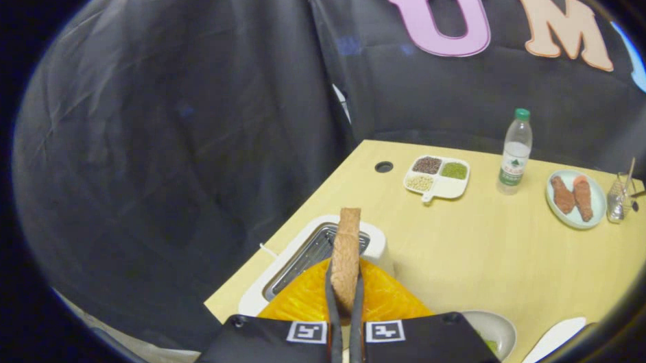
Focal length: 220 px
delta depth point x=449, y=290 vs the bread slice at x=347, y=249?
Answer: 16.0 centimetres
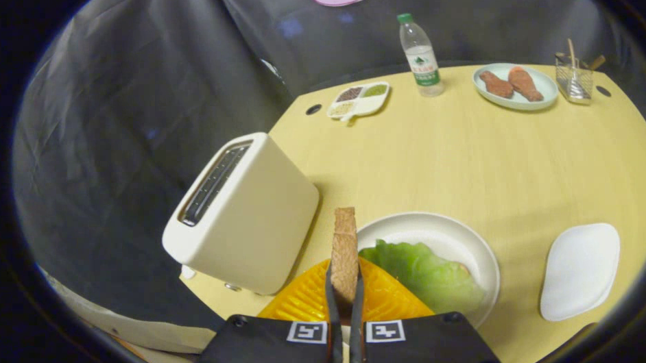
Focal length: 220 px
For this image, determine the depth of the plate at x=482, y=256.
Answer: 18.7 centimetres
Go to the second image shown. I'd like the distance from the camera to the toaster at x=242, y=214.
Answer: 23.9 centimetres
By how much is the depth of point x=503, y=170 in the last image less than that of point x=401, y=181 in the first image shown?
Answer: 29.5 centimetres
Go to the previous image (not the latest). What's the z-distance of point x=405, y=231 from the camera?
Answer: 42.1 centimetres
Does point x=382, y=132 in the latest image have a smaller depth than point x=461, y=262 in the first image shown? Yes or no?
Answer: no
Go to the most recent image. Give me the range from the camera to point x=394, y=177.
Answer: 34.4 centimetres
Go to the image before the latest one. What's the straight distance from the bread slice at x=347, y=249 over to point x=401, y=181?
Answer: 46.1 centimetres
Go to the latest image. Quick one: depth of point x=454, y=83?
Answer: 42.9 centimetres
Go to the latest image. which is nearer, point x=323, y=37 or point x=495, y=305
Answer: point x=495, y=305
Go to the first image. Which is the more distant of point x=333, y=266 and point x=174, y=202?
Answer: point x=174, y=202
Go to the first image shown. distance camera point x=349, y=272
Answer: 11.5 centimetres
